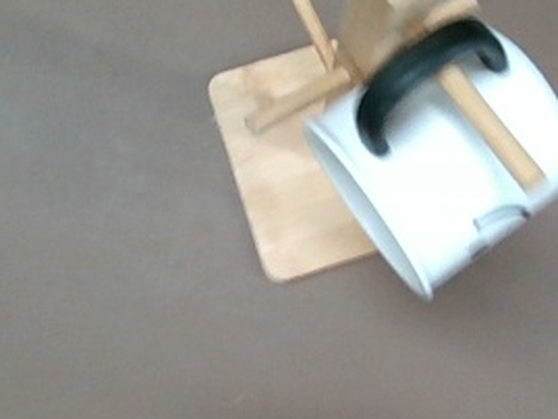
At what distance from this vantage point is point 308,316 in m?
0.595

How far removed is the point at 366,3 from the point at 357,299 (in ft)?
1.083

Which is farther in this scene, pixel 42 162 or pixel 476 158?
pixel 42 162

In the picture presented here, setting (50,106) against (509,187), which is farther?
(50,106)

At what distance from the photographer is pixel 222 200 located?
0.607 metres

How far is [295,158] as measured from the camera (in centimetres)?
60.1

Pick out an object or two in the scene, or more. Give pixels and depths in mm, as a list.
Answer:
- cup (461, 181): 322 mm

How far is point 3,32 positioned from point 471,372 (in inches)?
16.97

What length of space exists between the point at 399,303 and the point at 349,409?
8.7cm

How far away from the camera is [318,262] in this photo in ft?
1.939

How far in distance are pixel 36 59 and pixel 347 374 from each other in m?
0.328

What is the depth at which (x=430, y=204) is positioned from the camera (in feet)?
1.063

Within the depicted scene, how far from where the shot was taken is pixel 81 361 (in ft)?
1.945

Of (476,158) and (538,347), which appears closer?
(476,158)

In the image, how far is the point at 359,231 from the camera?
1.947 feet

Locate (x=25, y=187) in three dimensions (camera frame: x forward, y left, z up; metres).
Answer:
(0.610, 0.184, 0.015)

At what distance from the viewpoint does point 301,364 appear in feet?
1.937

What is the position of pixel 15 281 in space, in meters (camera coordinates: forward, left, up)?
(0.601, 0.191, -0.053)
